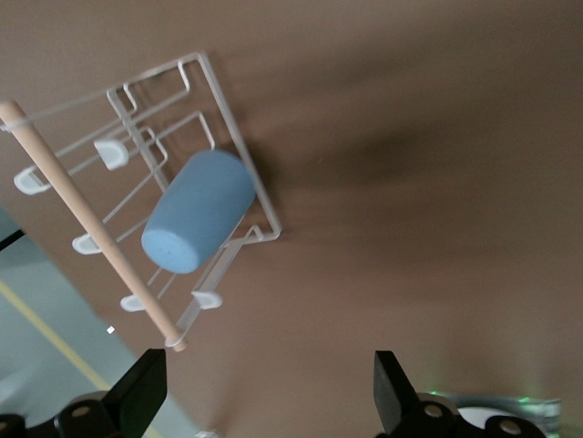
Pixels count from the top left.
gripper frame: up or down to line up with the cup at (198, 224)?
up
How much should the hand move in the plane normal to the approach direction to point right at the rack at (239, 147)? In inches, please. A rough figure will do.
left by 2 inches; up by 5 inches
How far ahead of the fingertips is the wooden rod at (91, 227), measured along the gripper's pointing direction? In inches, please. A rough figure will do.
approximately 5 inches
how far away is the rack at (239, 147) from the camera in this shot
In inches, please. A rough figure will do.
approximately 16 inches
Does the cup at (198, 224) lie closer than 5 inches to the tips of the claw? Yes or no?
no
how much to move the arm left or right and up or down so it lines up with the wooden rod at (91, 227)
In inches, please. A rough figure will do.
left by 6 inches; up by 2 inches
